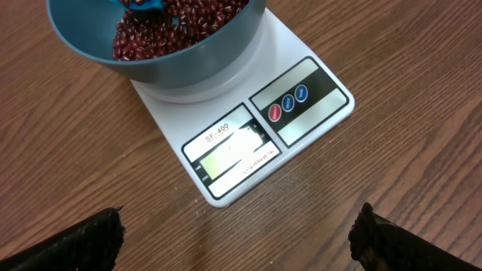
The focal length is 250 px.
required TCP move to reach the blue bowl at (84, 19): 0.128 metres left, 0.071 metres up, 0.148 metres forward.
remaining gripper advance to the scale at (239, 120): 0.124 metres.
